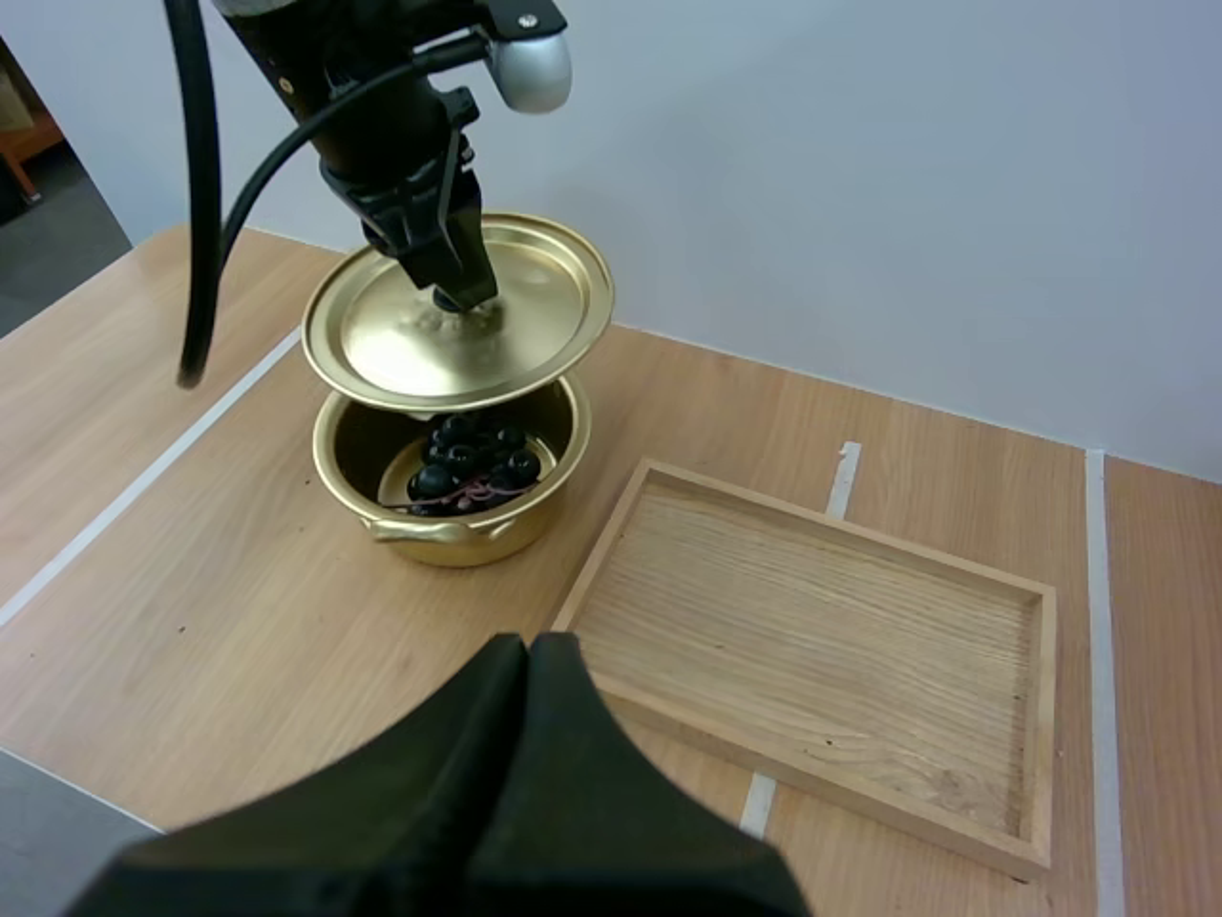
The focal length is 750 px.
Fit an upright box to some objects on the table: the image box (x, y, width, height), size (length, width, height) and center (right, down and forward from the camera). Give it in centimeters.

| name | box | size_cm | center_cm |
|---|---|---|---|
| wooden tray | [554, 460, 502, 419] | [26.0, 16.5, 2.3] | [10.9, 10.3, 42.1] |

